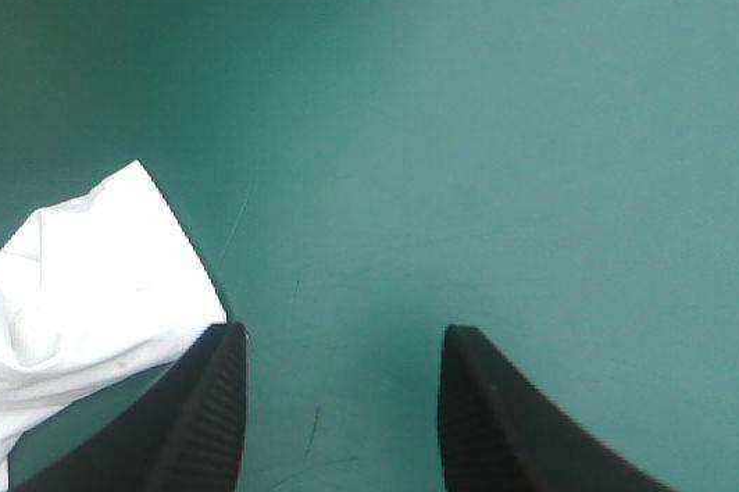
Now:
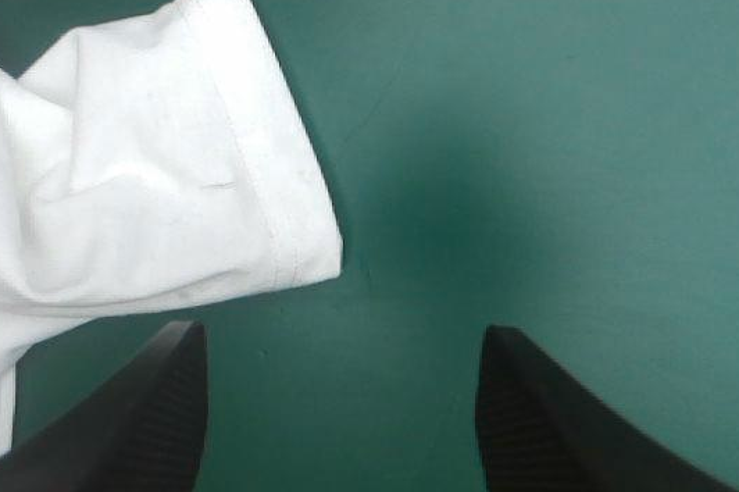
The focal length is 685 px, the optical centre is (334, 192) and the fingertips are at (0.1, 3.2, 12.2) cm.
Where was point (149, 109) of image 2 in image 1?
[89, 251]
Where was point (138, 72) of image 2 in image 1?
[80, 230]
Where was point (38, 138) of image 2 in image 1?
[17, 282]
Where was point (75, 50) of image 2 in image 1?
[38, 223]
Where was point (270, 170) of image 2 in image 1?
[171, 275]
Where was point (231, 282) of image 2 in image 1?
[152, 350]
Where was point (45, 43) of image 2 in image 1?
[17, 223]
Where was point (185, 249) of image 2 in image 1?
[118, 329]
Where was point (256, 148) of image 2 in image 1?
[160, 263]
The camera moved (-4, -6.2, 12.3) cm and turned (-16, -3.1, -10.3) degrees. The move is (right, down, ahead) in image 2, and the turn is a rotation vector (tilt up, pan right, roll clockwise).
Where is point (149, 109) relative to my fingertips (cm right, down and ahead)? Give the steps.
In image 1: (89, 251)
Lens distortion: small
Corrected for the turn = (89, 251) rotated by (16, 3.1, 10.3) degrees = (136, 17)
Disparity in y = 17 - 109 = -92 px
Pixels from centre = 17 - 192 = -175 px
Depth = (focal length × move down - pixels from centre × move ahead) / disparity = (685 × (-6.2) - (-175) × 12.3) / (-92) = (-4247 - (-2152.5)) / (-92) = -2094.5 / (-92) = 22.8 cm
Right of the camera = (x - centre x) × depth / focal length = (149 - 334) × 22.8 / 685 = -6.2 cm
Down from the camera = (y - centre y) × depth / focal length = (109 - 192) × 22.8 / 685 = -2.8 cm
From the fingertips = (right, down, depth) - fingertips = (-6.2, -2.8, 22.8) - (0.1, 3.2, 12.2) = (-6.3, -6.0, 10.6) cm
Would closing now pinch that exact spot? no
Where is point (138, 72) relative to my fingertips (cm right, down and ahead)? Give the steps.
In image 1: (80, 230)
Lens distortion: small
Corrected for the turn = (80, 230) rotated by (16, 3.1, 10.3) degrees = (129, -6)
Disparity in y = -6 - 72 = -78 px
Pixels from centre = -6 - 192 = -198 px
Depth = (focal length × move down - pixels from centre × move ahead) / disparity = (685 × (-6.2) - (-198) × 12.3) / (-78) = (-4247 - (-2435.4)) / (-78) = -1811.6 / (-78) = 23.2 cm
Right of the camera = (x - centre x) × depth / focal length = (138 - 334) × 23.2 / 685 = -6.6 cm
Down from the camera = (y - centre y) × depth / focal length = (72 - 192) × 23.2 / 685 = -4.1 cm
From the fingertips = (right, down, depth) - fingertips = (-6.6, -4.1, 23.2) - (0.1, 3.2, 12.2) = (-6.7, -7.3, 11.0) cm
Would closing now pinch that exact spot? no
